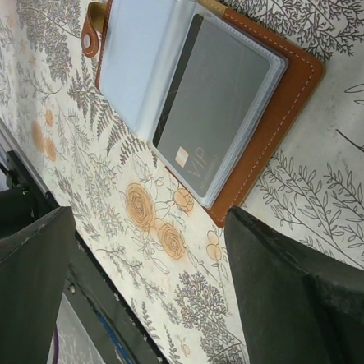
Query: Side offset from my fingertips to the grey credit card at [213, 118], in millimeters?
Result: For the grey credit card at [213, 118]: 34 mm right.
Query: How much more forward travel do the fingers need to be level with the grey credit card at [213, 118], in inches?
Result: Something like 2.3 in.
